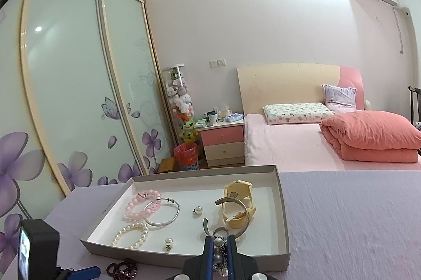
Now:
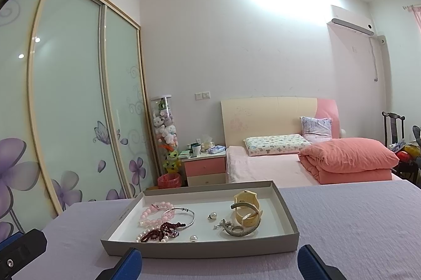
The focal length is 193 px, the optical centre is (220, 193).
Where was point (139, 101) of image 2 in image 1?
[150, 72]
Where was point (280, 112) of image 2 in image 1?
[301, 79]
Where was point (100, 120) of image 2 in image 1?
[107, 96]
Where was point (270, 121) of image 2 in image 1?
[290, 89]
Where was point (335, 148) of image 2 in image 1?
[359, 121]
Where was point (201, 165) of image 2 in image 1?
[217, 134]
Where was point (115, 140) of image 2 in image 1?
[125, 115]
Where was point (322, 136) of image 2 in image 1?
[346, 106]
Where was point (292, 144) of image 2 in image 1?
[313, 113]
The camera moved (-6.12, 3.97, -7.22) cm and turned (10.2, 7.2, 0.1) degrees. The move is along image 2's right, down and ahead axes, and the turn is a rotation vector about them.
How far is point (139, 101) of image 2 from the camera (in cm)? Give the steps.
Same point in image 1: (150, 72)
Lens distortion: too large to triangulate
Depth ≈ 185.4 cm
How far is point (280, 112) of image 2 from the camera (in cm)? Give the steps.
Same point in image 1: (301, 79)
Lens distortion: too large to triangulate
Depth ≈ 201.5 cm
